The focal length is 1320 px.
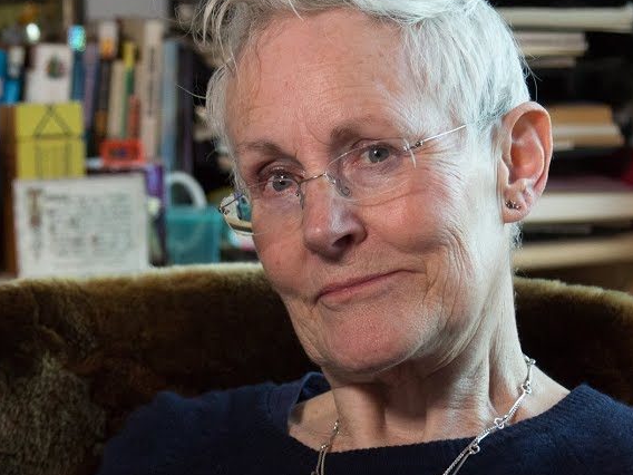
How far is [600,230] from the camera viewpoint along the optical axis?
7.22 ft

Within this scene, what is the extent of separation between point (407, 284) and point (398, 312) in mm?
21

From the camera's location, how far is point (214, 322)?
3.91 ft

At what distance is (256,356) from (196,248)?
66 centimetres

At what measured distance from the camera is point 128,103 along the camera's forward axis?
76.3 inches

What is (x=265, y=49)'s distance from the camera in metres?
1.00

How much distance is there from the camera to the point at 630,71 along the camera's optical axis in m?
2.19

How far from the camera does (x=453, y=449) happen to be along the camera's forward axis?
0.99m

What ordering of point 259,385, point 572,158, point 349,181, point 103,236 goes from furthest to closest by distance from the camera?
point 572,158 → point 103,236 → point 259,385 → point 349,181

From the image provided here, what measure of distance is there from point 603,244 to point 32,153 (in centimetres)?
90

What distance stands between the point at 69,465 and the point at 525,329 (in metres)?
0.42

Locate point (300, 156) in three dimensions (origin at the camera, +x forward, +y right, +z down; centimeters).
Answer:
(98, -1, -6)

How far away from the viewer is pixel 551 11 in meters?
2.06

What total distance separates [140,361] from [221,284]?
10cm

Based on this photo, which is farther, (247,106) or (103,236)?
(103,236)

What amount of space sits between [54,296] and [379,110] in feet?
1.17

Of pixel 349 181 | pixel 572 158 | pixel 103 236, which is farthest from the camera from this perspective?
pixel 572 158

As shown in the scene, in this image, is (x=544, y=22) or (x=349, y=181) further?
(x=544, y=22)

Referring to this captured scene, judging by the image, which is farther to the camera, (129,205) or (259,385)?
(129,205)

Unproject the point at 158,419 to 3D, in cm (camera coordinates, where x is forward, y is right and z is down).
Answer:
(110, -13, 15)

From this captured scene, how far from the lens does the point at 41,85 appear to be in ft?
6.13

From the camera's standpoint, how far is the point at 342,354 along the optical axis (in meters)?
0.98

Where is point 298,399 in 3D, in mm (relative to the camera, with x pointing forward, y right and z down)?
(1151, -16, 141)
